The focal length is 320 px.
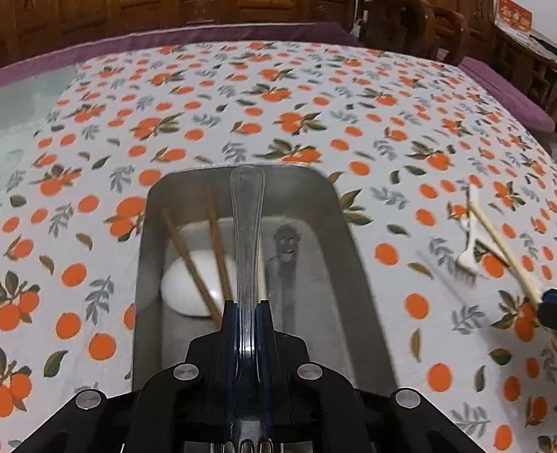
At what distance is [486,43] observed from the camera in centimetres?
113.6

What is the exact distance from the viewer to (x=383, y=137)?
0.35 meters

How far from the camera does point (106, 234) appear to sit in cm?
23.0

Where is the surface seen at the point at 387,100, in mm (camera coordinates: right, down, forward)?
(165, -186, 425)

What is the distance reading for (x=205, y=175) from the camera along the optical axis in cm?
21.2

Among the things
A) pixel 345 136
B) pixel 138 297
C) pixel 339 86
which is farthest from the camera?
pixel 339 86

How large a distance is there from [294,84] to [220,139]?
6.83 inches

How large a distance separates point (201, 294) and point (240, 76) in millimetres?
360

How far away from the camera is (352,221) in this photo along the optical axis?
263 mm

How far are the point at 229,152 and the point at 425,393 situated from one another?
0.27 metres

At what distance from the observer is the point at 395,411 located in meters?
0.06

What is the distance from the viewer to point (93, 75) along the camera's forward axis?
42.8 cm

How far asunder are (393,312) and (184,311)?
144mm

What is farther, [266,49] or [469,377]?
[266,49]

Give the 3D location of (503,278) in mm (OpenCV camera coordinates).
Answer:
(214, 47, 240)

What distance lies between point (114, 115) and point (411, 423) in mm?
416

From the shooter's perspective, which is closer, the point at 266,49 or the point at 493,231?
the point at 493,231

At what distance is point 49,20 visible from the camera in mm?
803

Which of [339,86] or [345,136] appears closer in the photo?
[345,136]

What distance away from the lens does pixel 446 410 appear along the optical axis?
16.6 centimetres

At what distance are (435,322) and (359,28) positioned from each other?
1.11m

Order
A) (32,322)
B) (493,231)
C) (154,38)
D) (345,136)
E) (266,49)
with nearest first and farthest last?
(32,322) < (493,231) < (345,136) < (266,49) < (154,38)

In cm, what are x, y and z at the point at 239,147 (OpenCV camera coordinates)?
(-3.9, -8.1, 31.3)
